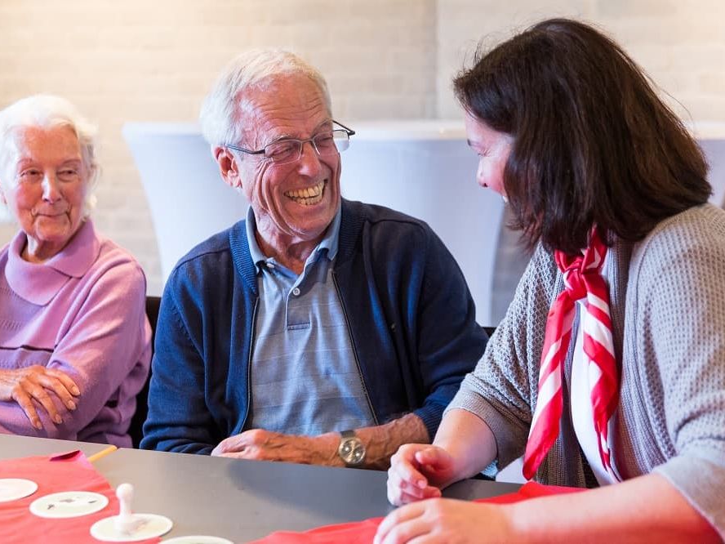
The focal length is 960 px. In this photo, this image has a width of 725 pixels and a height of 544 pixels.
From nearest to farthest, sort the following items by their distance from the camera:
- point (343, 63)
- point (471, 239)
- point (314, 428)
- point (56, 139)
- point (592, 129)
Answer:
1. point (592, 129)
2. point (314, 428)
3. point (56, 139)
4. point (471, 239)
5. point (343, 63)

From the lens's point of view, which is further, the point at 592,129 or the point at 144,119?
the point at 144,119

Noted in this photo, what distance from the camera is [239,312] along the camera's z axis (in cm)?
177

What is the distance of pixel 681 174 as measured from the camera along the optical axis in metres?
1.18

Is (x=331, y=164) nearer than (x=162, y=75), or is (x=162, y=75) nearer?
(x=331, y=164)

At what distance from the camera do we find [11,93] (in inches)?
177

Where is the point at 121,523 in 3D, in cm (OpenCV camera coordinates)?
(-28, 29, 109)

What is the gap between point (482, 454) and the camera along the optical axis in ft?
4.45

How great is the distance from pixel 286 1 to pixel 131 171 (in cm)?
105

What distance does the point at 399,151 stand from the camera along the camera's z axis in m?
3.02

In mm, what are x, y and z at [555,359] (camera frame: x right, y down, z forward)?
(263, 120, 1316)

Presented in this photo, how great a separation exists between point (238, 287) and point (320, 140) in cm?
32

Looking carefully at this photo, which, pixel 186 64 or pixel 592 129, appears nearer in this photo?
pixel 592 129

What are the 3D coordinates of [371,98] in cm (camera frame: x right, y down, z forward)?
(4, -74, 409)

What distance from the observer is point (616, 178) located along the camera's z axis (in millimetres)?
1142

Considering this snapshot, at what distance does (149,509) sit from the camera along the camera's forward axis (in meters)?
1.17

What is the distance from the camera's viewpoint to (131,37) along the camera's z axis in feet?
14.0

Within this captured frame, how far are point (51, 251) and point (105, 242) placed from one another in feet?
0.47

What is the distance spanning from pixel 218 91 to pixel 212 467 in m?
0.81

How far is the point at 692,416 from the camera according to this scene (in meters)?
1.01

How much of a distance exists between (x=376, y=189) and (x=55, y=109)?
119 centimetres

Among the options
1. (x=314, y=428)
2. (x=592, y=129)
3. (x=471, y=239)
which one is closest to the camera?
(x=592, y=129)

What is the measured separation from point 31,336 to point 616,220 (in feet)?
4.42
